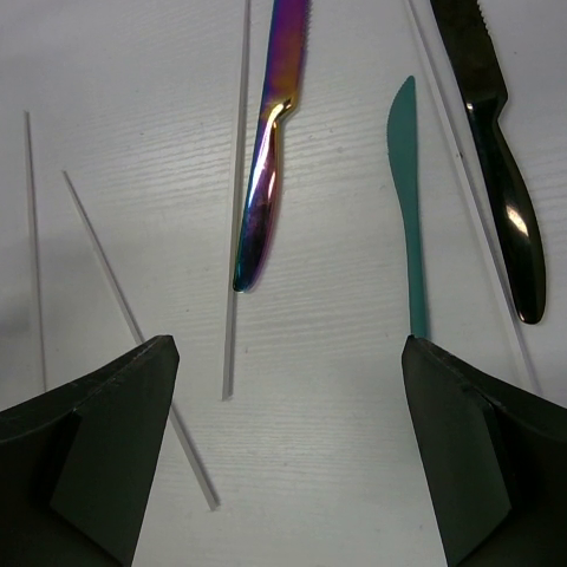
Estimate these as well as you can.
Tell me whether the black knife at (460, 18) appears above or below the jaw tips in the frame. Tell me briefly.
The black knife at (460, 18) appears above the jaw tips in the frame.
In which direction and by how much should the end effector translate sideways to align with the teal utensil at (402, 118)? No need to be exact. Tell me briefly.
Close to 55mm to the right.
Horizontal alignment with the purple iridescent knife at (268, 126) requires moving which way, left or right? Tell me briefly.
I'm going with left.
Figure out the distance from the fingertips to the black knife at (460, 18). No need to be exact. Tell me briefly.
About 174mm.
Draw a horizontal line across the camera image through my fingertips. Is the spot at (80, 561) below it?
Yes.
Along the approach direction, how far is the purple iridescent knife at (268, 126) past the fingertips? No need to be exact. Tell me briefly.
140mm forward.
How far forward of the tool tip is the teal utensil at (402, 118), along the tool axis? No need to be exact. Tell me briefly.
126mm forward.
